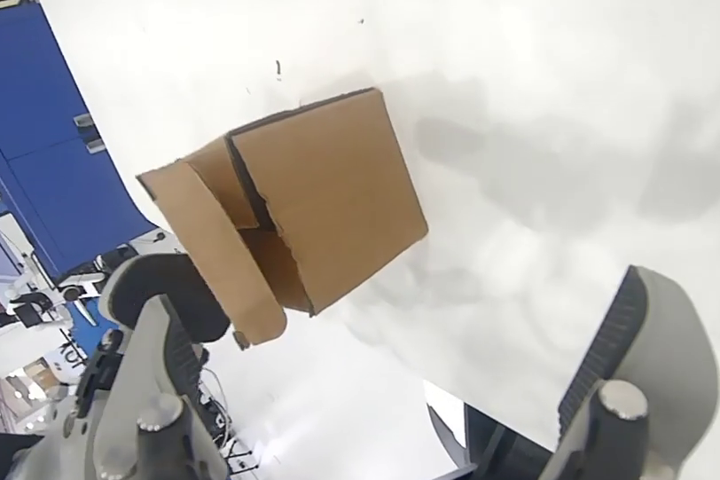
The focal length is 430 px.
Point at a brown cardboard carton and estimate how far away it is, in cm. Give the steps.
Pixel: (293, 208)
Opposite edges: (254, 123), (339, 298)
Span in pixels = sqrt((339 - 254)^2 + (298 - 123)^2) = 195 px
True span ≈ 8.0 cm
Distance from the camera = focal length * true span / span in pixels = 430 * 8.0 / 195 = 17.6 cm
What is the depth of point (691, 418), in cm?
7.7
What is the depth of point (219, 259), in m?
0.149
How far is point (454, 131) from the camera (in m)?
0.184
